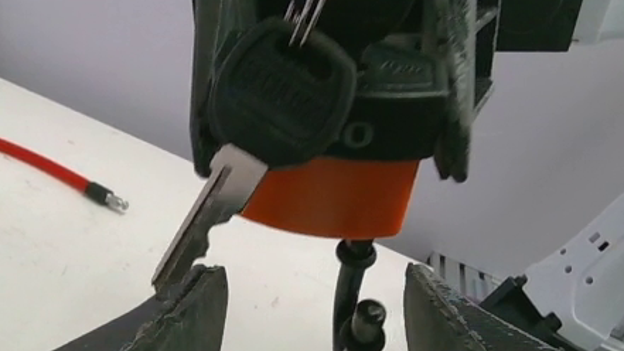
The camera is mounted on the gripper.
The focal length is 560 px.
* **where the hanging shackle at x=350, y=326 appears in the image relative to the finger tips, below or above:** below
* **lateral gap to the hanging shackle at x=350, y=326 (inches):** 0.4 to the right
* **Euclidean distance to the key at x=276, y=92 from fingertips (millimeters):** 66
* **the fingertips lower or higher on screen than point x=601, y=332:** higher
